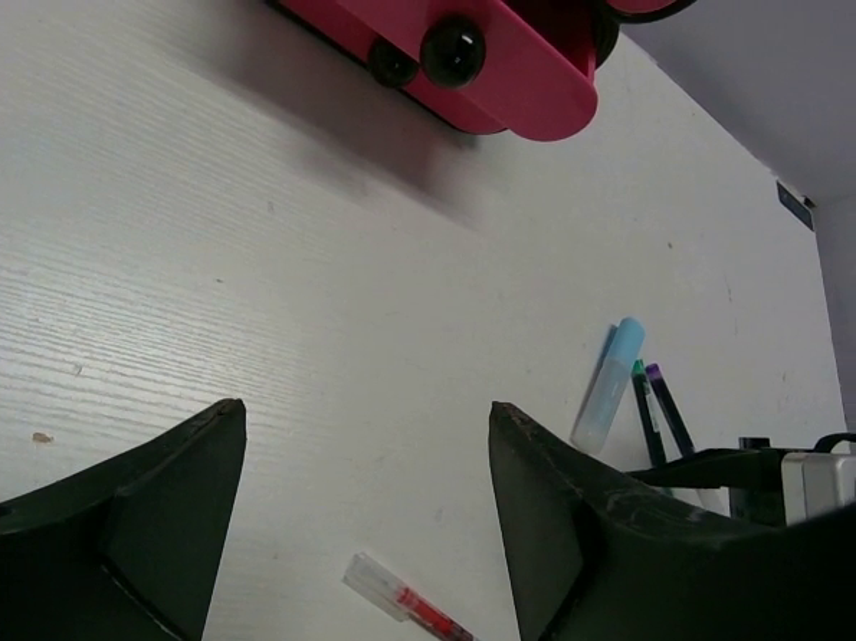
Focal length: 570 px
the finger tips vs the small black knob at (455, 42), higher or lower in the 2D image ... lower
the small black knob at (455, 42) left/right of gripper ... right
